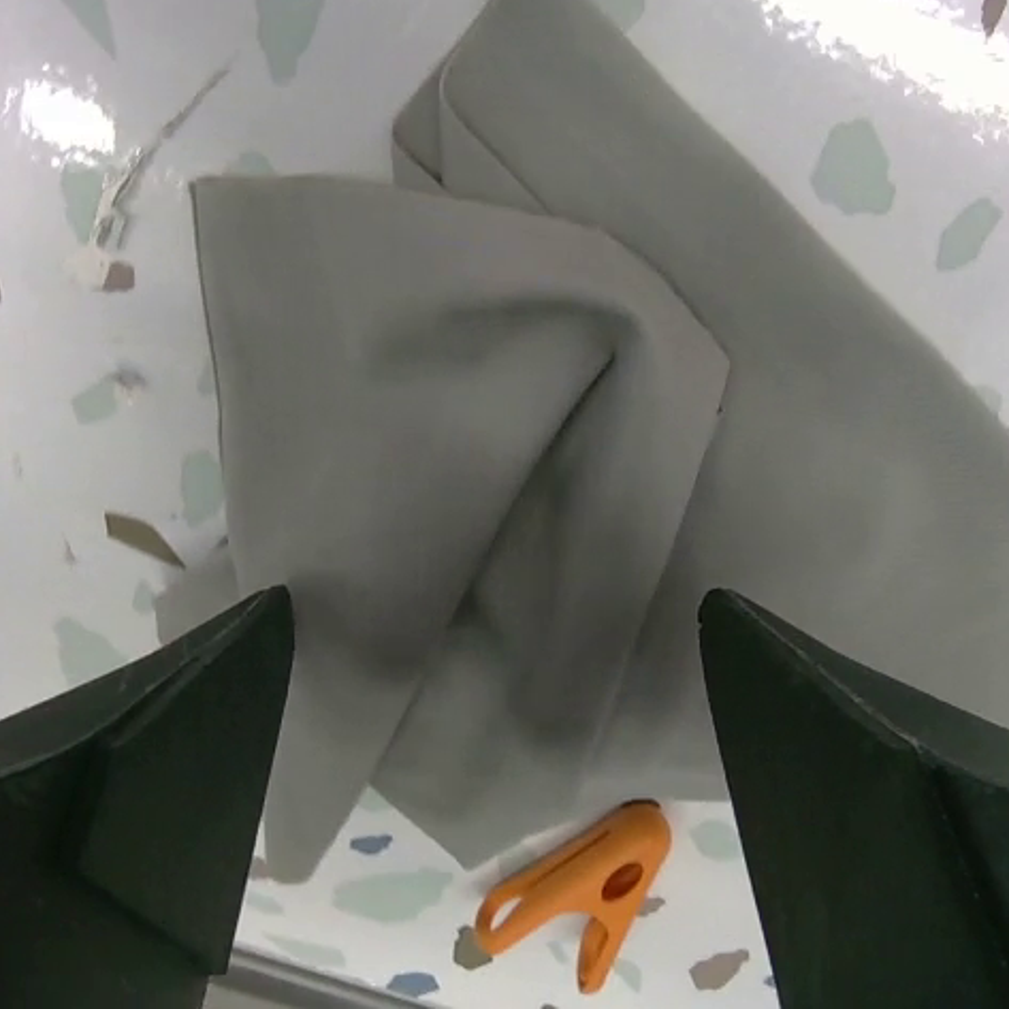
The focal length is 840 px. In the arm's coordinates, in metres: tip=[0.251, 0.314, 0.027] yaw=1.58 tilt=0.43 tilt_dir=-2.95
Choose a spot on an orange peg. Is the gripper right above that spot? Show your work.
Orange peg: at (602, 871)
Spot straight below the gripper: (495, 610)
Gap right in the image ≈ 0.023 m
Gap up in the image ≈ -0.076 m
Image right, in the arm's axes = (cos(yaw), sin(yaw)) = (cos(1.58), sin(1.58)) = (-0.009, 1.000)
Image up, in the arm's axes = (-sin(yaw), cos(yaw)) = (-1.000, -0.009)
Move = gap right × image right + gap up × image up = 0.023 × (-0.009, 1.000) + (-0.076) × (-1.000, -0.009) = (0.076, 0.024) m
New position = tip + move = (0.251, 0.314) + (0.076, 0.024) = (0.327, 0.338) m
Length of the move = √(0.076² + 0.024²) = 0.080 m
Lined up (within 0.02 m)? 0.080 ≥ 0.02, so no
